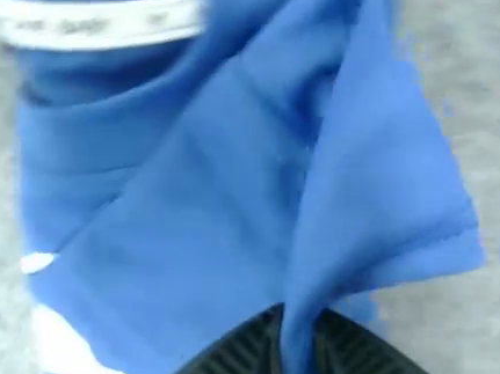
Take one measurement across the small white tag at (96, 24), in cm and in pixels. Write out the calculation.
Actual size ≈ 1.2 cm
Edge pixels: (96, 2), (97, 50)
Apparent size = √((97 − 96)² + (50 − 2)²) = 48 px
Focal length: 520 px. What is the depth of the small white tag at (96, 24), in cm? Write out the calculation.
Depth = focal length × actual size / apparent size = 520 × 1.2 / 48 = 13.0 cm
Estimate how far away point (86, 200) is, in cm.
14.8
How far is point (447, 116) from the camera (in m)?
0.152
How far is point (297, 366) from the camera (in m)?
0.125
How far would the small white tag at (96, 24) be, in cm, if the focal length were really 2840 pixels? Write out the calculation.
Depth = focal length × actual size / apparent size = 2840 × 1.2 / 48 = 71.0 cm
